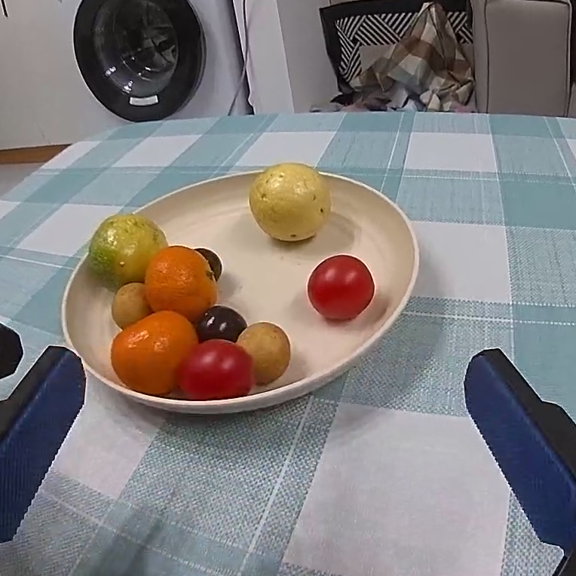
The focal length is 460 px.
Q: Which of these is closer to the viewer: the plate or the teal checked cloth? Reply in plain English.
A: the teal checked cloth
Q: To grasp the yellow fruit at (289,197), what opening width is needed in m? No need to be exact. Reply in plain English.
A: Looks like 0.05m.
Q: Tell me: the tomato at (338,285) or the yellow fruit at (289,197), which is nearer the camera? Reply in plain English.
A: The closer one is the tomato.
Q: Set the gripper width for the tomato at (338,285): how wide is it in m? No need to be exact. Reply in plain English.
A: 0.03m, roughly.
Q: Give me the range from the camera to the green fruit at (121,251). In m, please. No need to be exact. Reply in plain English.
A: That's 0.24m.
